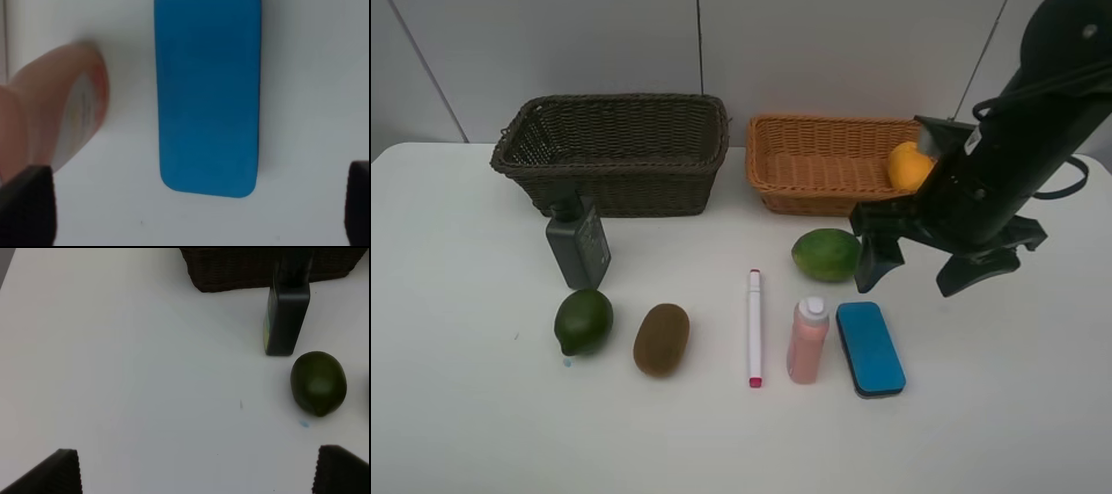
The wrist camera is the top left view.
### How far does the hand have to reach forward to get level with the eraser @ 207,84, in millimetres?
95 millimetres.

